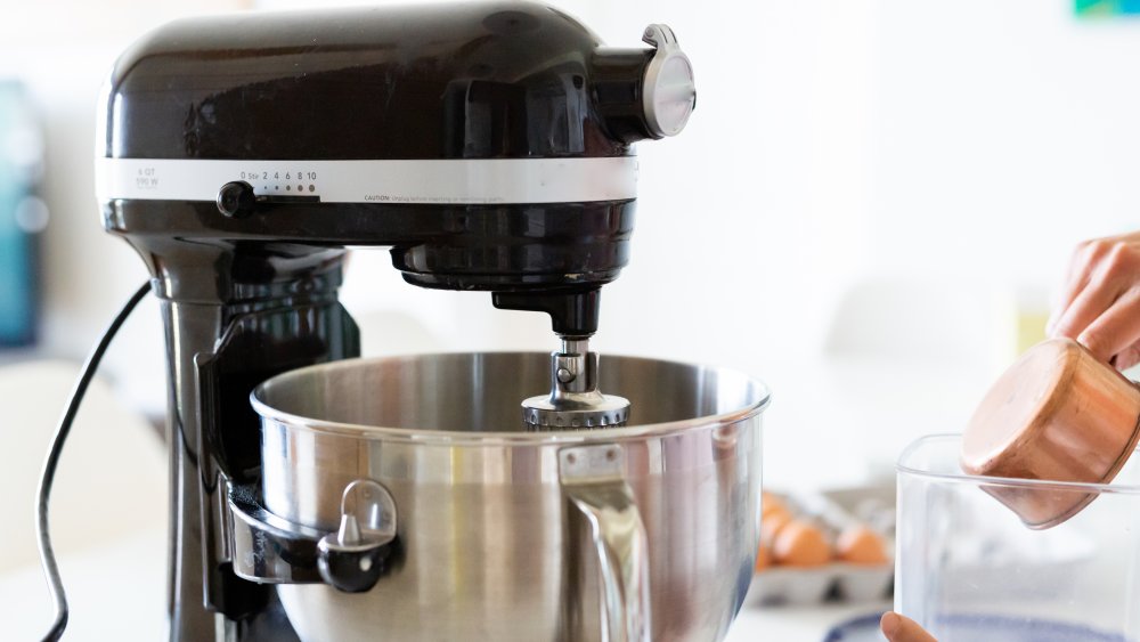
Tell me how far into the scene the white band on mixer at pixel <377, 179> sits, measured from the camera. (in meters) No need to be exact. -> Approximately 0.94 m
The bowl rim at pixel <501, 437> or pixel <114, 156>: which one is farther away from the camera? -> Pixel <114, 156>
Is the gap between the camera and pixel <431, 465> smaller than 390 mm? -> Nope
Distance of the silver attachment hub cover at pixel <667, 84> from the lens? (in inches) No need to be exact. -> Approximately 36 in
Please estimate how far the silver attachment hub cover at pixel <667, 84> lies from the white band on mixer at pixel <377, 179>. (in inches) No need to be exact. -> Approximately 6 in
